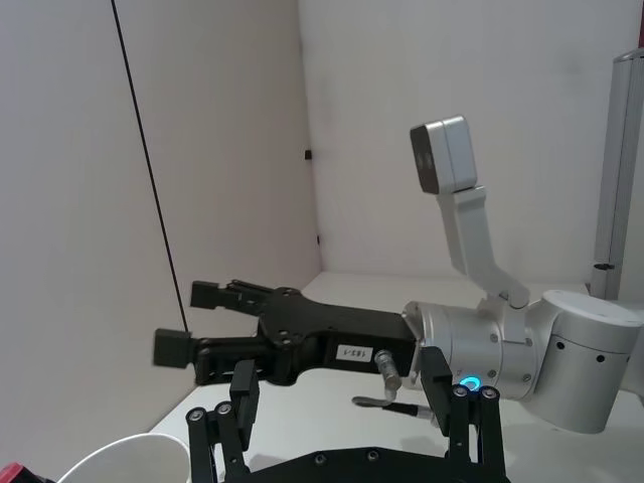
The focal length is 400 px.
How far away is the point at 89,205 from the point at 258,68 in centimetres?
36.1

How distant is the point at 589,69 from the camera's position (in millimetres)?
600

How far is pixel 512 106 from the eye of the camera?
0.65 m

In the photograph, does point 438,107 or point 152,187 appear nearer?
point 152,187

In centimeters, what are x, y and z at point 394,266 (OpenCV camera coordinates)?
(14.5, 6.3, 81.3)

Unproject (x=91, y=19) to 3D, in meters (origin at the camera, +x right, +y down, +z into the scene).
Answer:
(-0.224, -0.207, 0.377)

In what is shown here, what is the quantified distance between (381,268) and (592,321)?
1.925 feet

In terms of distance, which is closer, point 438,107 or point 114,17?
point 114,17

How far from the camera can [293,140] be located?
735mm

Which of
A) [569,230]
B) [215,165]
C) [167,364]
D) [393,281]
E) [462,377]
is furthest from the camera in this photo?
[393,281]

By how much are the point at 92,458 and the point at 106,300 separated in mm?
170

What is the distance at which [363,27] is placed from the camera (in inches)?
27.28

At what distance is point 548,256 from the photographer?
2.309 ft

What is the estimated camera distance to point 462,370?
24.0cm

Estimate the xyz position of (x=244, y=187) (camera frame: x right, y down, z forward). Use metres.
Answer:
(-0.122, -0.073, 0.607)

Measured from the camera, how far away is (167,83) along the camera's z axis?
463mm

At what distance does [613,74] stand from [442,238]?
1.195 feet

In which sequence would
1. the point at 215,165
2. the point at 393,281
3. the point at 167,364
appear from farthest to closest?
the point at 393,281 > the point at 215,165 > the point at 167,364

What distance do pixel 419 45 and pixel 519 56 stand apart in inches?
6.35

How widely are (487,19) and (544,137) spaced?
21.1 cm

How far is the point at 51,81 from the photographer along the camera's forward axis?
34.7 cm

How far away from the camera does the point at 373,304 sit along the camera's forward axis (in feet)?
2.35

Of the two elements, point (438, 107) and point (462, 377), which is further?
point (438, 107)
